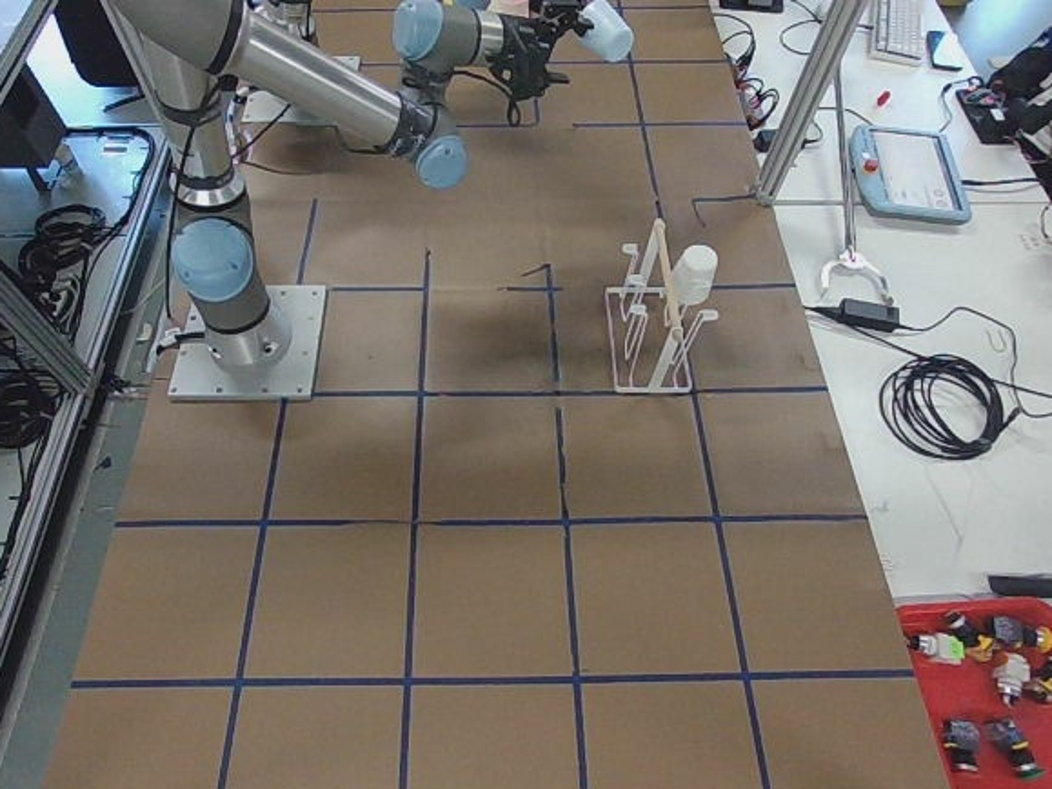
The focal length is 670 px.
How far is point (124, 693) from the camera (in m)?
0.939
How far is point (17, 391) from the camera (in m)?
1.949
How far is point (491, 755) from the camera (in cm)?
89.9
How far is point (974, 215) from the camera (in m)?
1.477
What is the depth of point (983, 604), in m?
1.034
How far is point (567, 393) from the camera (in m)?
1.181
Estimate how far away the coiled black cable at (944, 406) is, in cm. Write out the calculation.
Physical span ≈ 21.5 cm
Opposite edges: (882, 406), (1005, 406)
Span in the image = 1005 − 882 = 123 px
Distance from the camera = focal length × physical span ÷ span in the image = 670 × 21.5 ÷ 123 = 117.1 cm
